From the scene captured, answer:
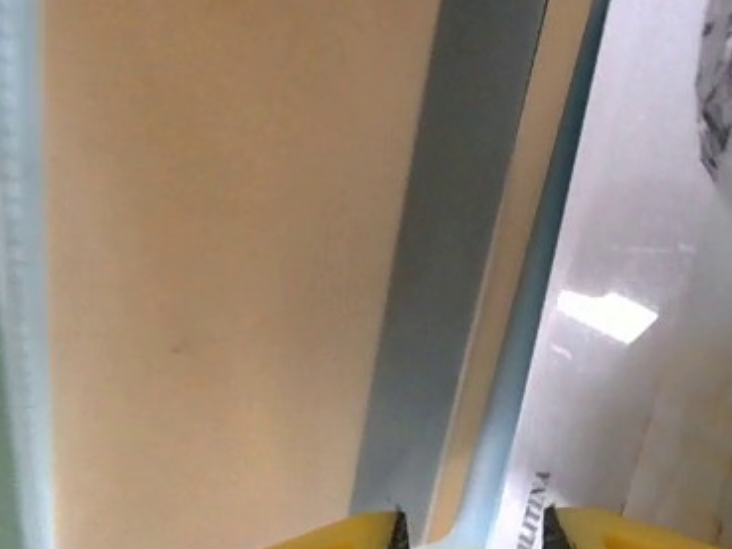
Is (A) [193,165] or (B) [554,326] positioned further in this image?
(B) [554,326]

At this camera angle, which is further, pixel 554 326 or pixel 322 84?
pixel 554 326

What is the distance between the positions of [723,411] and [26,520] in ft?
0.28

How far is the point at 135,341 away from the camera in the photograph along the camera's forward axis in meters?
0.09

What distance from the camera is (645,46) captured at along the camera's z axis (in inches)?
4.01

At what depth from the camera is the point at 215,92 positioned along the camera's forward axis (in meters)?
0.08

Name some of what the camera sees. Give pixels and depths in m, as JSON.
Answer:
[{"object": "tan-orange card", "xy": [225, 211], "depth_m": 0.086}]

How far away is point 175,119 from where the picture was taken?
0.259ft

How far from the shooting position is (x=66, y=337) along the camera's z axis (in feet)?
0.27

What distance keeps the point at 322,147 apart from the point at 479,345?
0.05 meters

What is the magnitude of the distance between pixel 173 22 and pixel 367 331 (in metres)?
0.05

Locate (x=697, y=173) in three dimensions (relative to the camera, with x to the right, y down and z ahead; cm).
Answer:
(4.4, -1.4, 9.9)

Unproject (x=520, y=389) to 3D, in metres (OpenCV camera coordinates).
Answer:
(0.026, 0.020, 0.130)

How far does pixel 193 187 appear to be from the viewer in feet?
0.27

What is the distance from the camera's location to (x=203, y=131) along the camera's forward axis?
8.1 centimetres

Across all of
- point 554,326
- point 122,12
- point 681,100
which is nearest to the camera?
point 122,12

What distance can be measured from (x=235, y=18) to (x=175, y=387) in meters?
0.04

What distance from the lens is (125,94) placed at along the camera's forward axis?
76 mm
